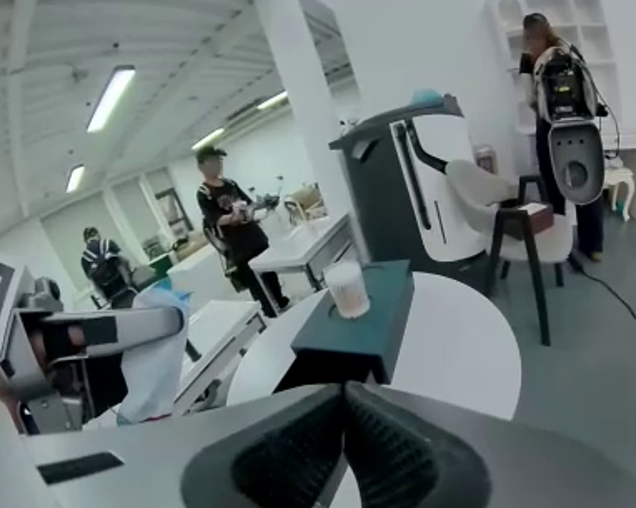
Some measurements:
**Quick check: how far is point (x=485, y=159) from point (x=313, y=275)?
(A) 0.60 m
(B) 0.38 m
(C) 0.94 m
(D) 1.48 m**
D

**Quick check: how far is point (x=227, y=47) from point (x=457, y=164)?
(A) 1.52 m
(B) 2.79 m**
B

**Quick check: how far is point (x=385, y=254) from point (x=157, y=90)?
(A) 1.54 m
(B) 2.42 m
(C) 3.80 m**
C

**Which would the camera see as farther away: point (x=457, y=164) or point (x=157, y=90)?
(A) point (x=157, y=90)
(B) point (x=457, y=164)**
A

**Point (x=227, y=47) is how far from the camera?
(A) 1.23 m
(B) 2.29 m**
B

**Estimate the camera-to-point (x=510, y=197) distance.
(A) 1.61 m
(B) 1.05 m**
B

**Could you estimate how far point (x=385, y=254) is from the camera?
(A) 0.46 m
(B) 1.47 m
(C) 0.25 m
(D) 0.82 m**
B

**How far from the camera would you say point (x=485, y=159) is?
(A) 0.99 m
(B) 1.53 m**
B

